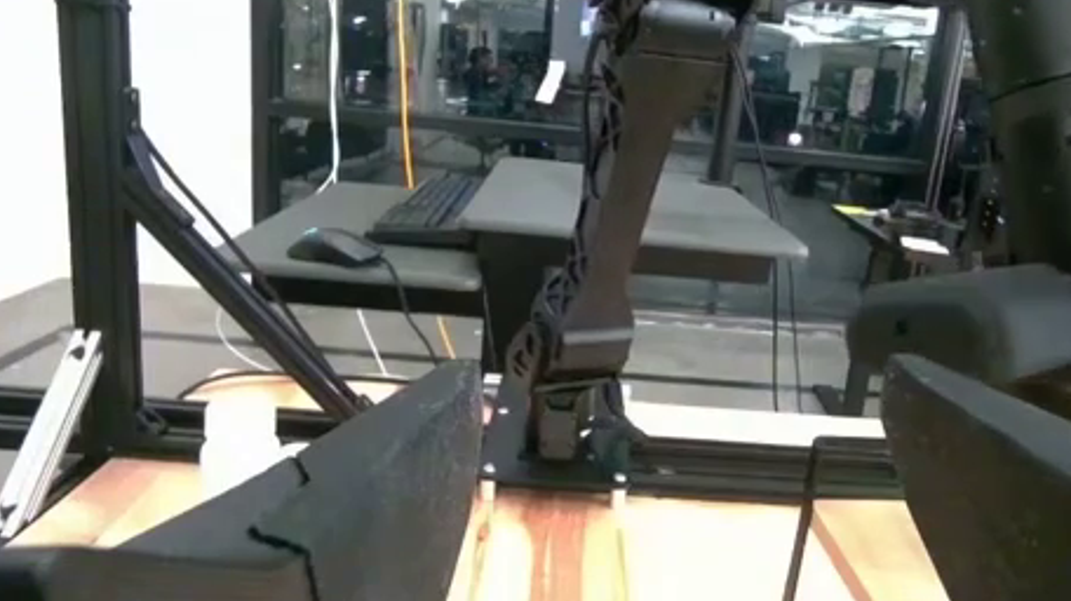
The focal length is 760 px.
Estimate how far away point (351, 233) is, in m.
1.097
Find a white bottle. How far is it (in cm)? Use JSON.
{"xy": [238, 454], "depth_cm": 51.3}
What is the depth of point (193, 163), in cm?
320.6
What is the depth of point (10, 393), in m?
0.647
